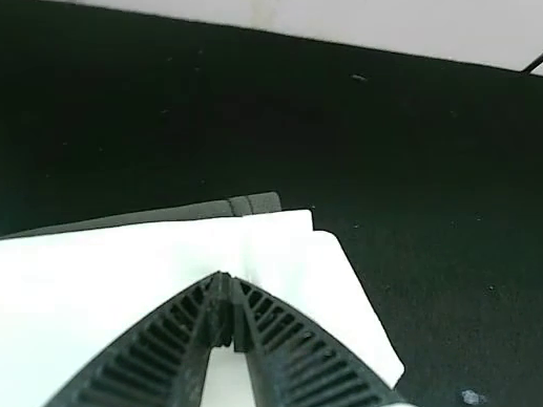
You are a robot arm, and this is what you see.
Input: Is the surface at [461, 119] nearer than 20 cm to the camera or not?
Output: nope
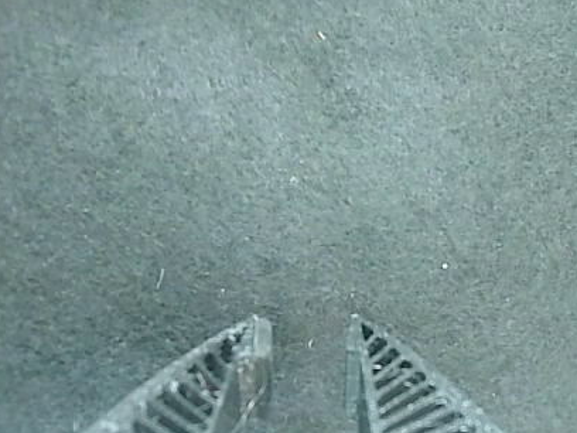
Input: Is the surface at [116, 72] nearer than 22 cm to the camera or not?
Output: yep
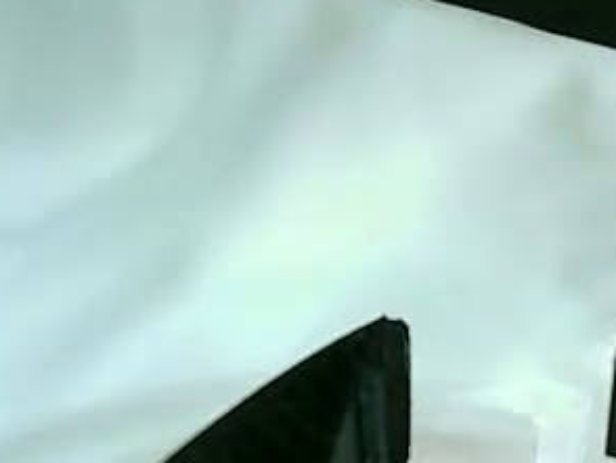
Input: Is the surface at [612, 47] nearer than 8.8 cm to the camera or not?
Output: nope
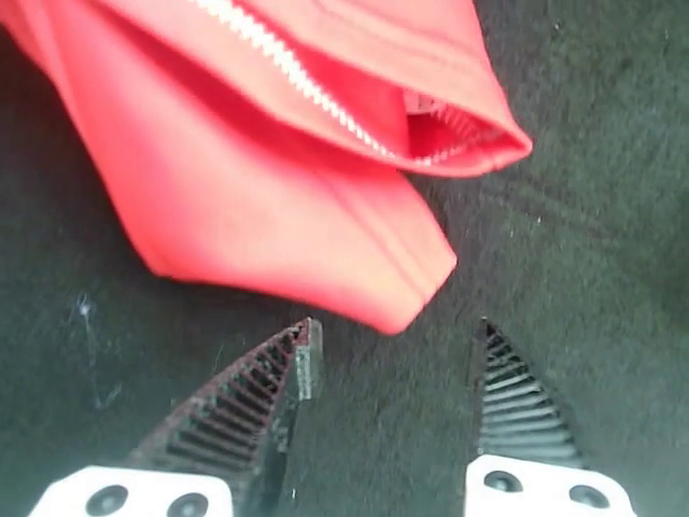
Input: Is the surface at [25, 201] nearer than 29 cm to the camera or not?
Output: yep
